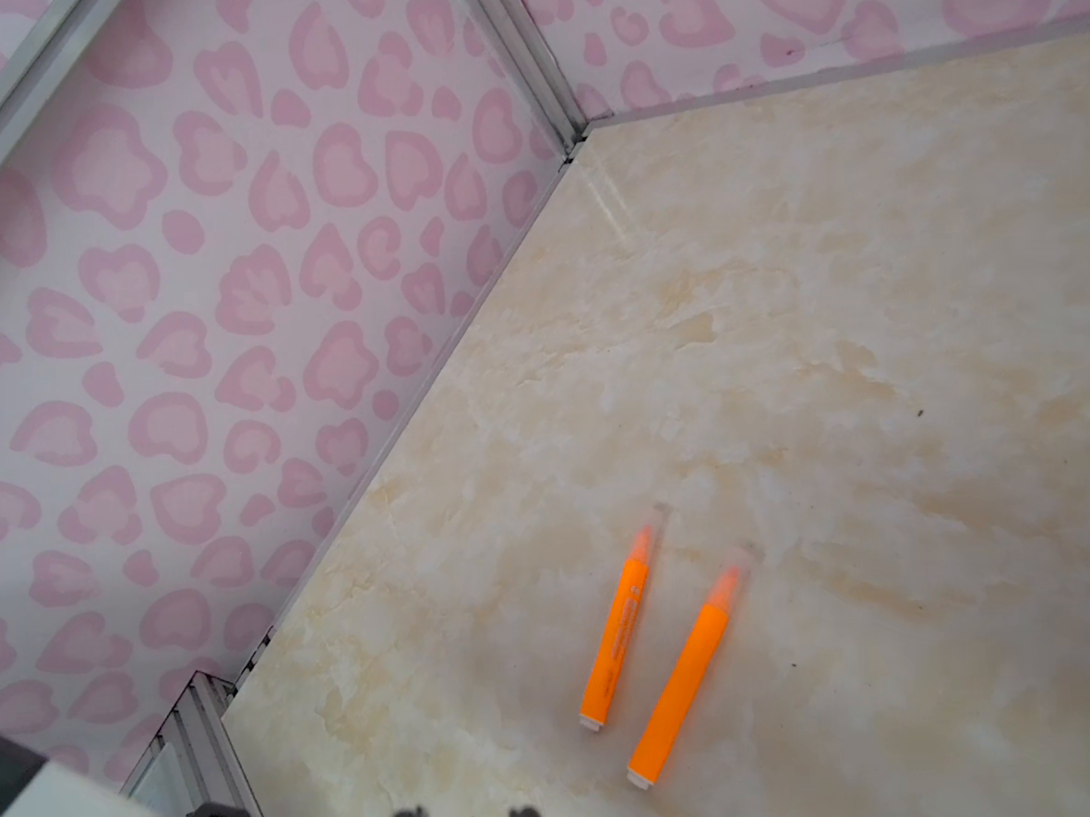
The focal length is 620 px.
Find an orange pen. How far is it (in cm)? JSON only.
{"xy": [713, 619], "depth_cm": 34.0}
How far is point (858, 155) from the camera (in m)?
0.435
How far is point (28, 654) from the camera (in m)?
0.598
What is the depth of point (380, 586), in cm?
55.2
